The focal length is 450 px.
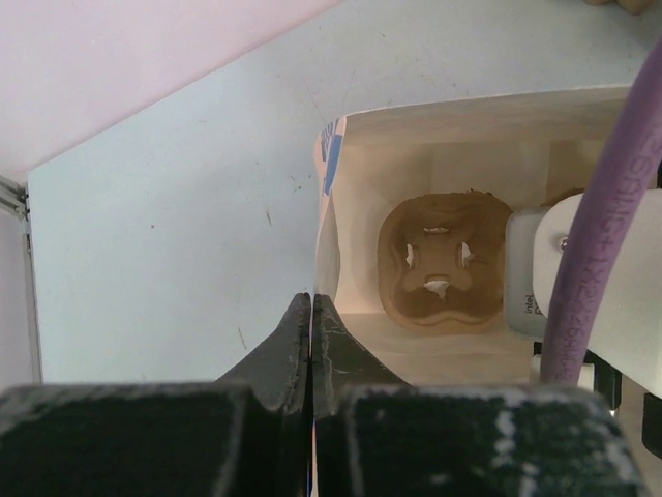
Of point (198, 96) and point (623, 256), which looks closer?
point (623, 256)

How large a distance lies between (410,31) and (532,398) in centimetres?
61.5

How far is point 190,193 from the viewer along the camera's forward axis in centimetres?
55.6

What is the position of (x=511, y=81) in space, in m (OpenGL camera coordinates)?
(0.203, 0.188, -0.505)

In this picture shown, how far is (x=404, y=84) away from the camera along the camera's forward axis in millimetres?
539

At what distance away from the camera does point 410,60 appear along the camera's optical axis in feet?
1.810

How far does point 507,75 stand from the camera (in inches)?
20.04

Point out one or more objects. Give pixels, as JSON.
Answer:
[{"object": "brown pulp cup carrier", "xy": [444, 265]}]

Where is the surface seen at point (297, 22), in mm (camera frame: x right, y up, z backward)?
(-47, 318, -622)

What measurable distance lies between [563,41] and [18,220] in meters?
0.778

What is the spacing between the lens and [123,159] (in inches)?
23.92

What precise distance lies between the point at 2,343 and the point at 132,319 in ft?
0.633

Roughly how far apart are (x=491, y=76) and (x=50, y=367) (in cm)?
61.3

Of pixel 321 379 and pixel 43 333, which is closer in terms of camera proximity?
pixel 321 379

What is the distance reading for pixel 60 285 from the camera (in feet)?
1.800

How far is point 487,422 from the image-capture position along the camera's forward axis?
0.032 meters

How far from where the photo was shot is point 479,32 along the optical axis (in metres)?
0.542

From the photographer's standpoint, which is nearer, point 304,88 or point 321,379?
point 321,379
